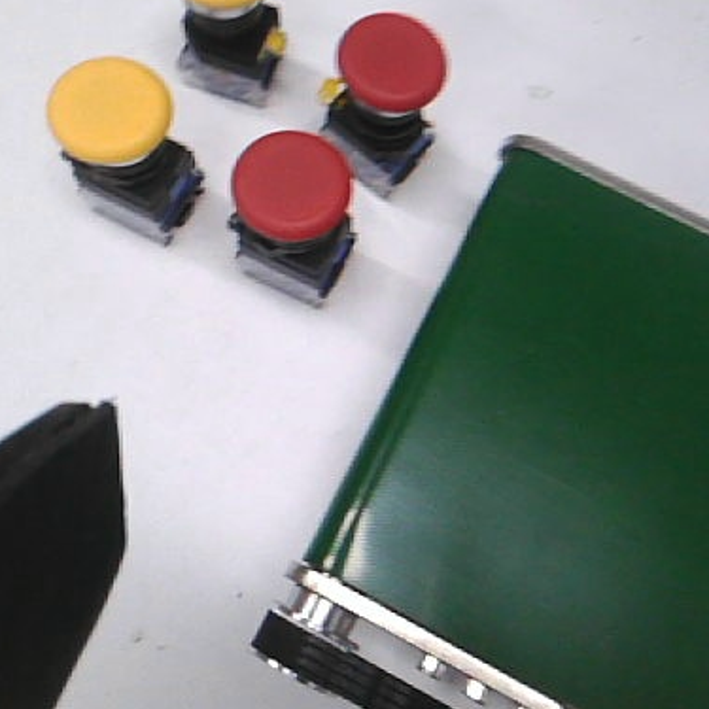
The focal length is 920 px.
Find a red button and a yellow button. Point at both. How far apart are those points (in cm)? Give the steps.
Red button: at (292, 178), depth ≈ 29.5 cm
Yellow button: at (110, 106), depth ≈ 29.6 cm
Offset in the image plane ≈ 6.2 cm
Depth offset = 29.6 − 29.5 = 0.1 cm
Total distance = √(offset in the image plane² + depth offset²) = √(6.2² + 0.1²) = 6.2 cm
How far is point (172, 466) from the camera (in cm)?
32.9
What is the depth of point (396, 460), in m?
0.270
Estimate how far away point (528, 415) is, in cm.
28.0
